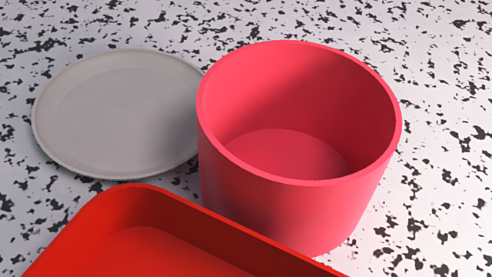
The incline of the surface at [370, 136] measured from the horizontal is 87 deg.
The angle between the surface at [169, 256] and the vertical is 90 deg.
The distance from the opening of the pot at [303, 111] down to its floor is 10 centimetres.
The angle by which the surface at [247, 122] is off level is 87 deg.
